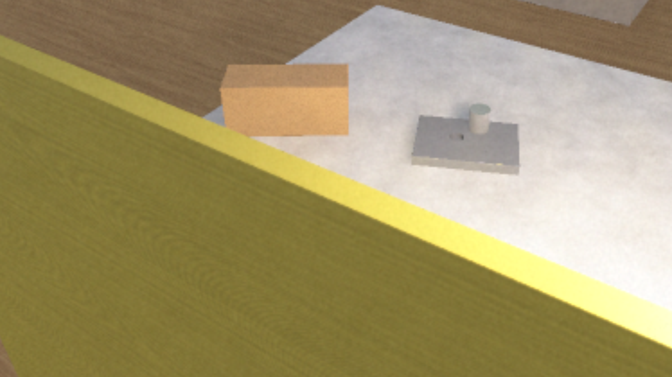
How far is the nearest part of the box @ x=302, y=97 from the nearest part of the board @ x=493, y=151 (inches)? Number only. 4
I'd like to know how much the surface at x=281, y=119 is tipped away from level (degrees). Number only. 90
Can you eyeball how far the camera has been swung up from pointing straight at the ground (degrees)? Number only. 51
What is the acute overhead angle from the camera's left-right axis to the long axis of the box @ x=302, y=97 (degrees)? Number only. 1
